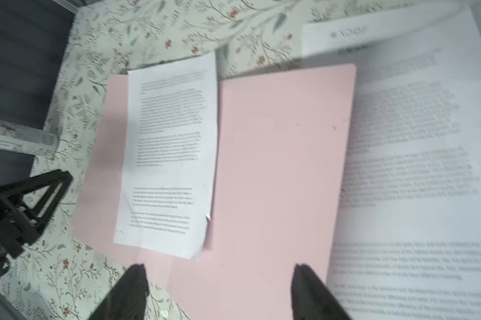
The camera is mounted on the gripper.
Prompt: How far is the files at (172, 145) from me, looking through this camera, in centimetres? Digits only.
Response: 47.1

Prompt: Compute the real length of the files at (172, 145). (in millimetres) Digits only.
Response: 308

